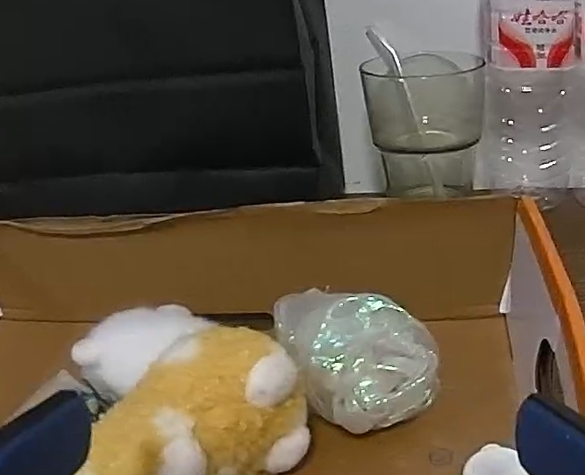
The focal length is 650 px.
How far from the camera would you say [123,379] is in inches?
10.10

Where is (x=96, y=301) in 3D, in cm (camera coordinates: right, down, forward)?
(-11.6, 3.7, 37.1)

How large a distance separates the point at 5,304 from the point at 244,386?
228 mm

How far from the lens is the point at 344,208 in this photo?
31.9 centimetres

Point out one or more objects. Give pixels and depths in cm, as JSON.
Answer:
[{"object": "iridescent bag", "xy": [360, 358], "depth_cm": 25.4}, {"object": "plush toy", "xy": [198, 445], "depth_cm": 20.9}, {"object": "cardboard box", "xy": [251, 244], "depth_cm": 33.5}]

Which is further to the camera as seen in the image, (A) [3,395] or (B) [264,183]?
(B) [264,183]

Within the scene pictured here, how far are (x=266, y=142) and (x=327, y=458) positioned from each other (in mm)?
202

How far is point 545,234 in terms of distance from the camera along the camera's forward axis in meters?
0.27

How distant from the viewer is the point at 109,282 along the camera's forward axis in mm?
363

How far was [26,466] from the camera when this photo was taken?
3.99 inches

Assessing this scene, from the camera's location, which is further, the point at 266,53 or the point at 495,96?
the point at 495,96

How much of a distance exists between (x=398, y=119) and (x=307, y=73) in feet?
0.26

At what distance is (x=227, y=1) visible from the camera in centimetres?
36.0

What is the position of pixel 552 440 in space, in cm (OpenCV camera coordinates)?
(4.9, 3.8, 11.3)

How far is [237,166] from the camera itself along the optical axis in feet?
1.33

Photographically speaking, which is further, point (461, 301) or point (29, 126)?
point (29, 126)

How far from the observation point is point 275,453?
0.786 feet

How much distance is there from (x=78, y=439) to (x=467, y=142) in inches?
14.17
